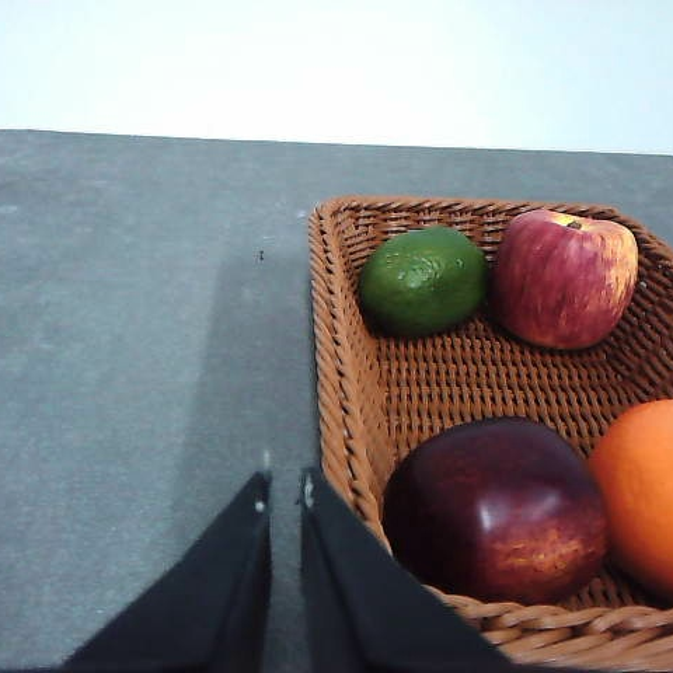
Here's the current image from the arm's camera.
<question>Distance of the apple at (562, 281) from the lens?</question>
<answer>~12.6 in</answer>
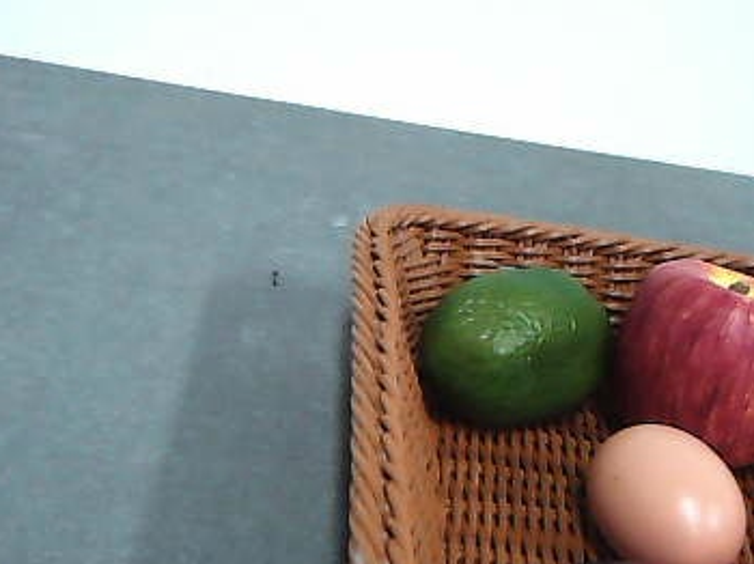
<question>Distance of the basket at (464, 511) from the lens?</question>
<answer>~12.8 in</answer>
